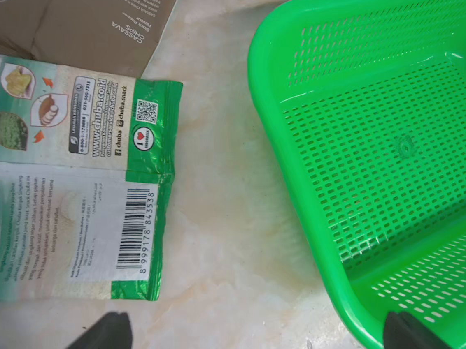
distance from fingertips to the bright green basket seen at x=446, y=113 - 35.8 centimeters
